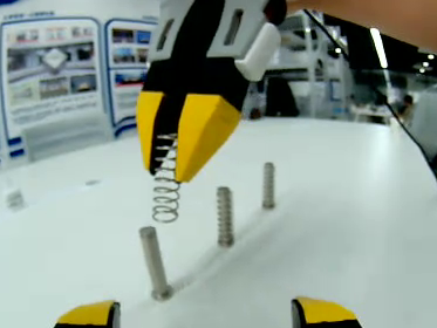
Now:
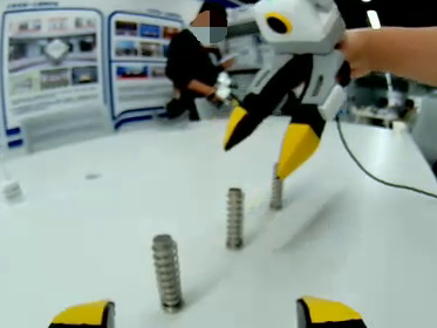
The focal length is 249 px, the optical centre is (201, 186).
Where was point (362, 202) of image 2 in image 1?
[357, 198]
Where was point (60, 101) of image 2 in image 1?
[60, 110]
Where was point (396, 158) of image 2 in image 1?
[393, 154]
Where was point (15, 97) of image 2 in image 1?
[16, 107]
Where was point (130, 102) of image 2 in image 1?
[129, 109]
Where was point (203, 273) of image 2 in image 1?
[196, 270]
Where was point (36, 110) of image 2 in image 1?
[37, 120]
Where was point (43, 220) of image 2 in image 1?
[44, 226]
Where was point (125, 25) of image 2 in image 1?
[122, 32]
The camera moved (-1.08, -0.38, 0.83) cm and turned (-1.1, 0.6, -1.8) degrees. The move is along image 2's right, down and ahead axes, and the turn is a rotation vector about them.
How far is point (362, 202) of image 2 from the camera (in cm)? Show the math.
Match in image 1: (357, 198)
Lens distortion: too large to triangulate
Depth ≈ 30.5 cm
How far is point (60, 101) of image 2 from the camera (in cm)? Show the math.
Match in image 1: (60, 110)
Lens distortion: too large to triangulate
Depth ≈ 178.2 cm
